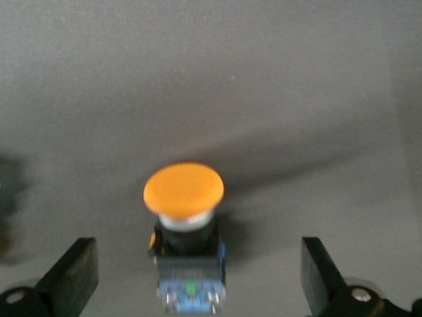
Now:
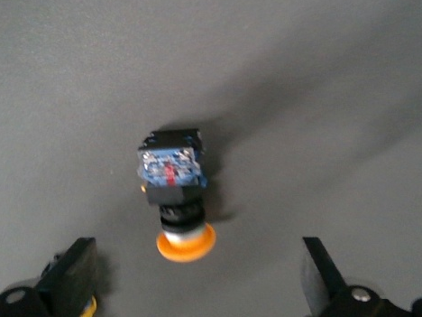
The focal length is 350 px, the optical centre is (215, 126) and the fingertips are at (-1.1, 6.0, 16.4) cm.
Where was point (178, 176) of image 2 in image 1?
out of view
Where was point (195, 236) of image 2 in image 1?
out of view
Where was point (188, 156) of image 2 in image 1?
out of view
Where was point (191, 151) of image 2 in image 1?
out of view
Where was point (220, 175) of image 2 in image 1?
[13, 217]
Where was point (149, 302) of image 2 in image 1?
out of view
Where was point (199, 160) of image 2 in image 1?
out of view
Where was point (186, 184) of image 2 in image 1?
out of view
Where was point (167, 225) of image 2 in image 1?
out of view
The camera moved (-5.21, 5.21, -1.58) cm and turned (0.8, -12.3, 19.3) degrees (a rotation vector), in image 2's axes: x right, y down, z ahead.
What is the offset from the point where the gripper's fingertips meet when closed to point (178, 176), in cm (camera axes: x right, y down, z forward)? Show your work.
In image 1: out of view, so can't triangulate
Estimated depth: about 20.4 cm
Right of the camera = (x - centre x) * depth / focal length = (178 - 215) * 20.4 / 350 = -2.2 cm
Down from the camera = (y - centre y) * depth / focal length = (176 - 126) * 20.4 / 350 = 2.9 cm
Offset = (right, down, depth) - fingertips = (-2.2, 2.9, 20.4) - (-1.1, 6.0, 16.4) = (-1.1, -3.1, 4.0) cm
If I closed now, would that point be between the fingertips? no
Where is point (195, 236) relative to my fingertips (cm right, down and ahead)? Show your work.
In image 1: out of view, so can't triangulate
Estimated depth: about 22.2 cm
Right of the camera = (x - centre x) * depth / focal length = (195 - 215) * 22.2 / 350 = -1.3 cm
Down from the camera = (y - centre y) * depth / focal length = (236 - 126) * 22.2 / 350 = 7.0 cm
Offset = (right, down, depth) - fingertips = (-1.3, 7.0, 22.2) - (-1.1, 6.0, 16.4) = (-0.2, 1.0, 5.8) cm
If I closed now, would that point be between the fingertips? no
